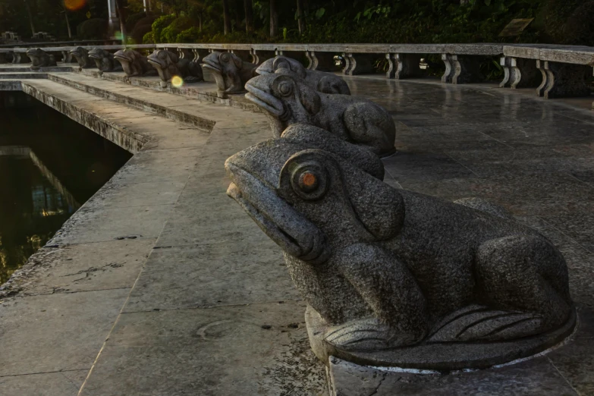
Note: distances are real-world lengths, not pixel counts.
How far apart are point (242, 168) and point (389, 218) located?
1.94 ft

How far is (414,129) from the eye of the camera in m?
8.27

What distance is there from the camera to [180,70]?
17.5 metres

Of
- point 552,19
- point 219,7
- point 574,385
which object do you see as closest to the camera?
point 574,385

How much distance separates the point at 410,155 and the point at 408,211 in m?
4.18

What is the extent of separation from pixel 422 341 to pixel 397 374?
0.17 m

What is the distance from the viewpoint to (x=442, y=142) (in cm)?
734

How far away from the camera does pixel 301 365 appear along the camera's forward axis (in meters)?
2.84

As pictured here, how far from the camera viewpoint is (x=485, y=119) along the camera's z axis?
8758 millimetres

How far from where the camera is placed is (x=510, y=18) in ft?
53.7

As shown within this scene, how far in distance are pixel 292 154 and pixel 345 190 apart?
0.80 feet

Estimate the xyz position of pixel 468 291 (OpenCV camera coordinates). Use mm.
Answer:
(688, 376, 2648)

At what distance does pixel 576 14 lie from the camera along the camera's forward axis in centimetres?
1245

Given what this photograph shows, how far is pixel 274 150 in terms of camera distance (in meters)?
2.55

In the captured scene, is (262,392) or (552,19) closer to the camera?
(262,392)

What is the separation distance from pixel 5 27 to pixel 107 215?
5844 cm

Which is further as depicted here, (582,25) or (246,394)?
(582,25)

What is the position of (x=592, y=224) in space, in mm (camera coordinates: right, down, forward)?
(1912, 174, 4266)

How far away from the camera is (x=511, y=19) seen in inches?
638

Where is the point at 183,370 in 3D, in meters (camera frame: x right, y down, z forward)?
(-0.49, 0.74, 2.84)

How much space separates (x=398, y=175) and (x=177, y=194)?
2.35m

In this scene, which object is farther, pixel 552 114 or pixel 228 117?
pixel 228 117

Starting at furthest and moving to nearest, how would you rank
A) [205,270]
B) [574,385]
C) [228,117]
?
1. [228,117]
2. [205,270]
3. [574,385]
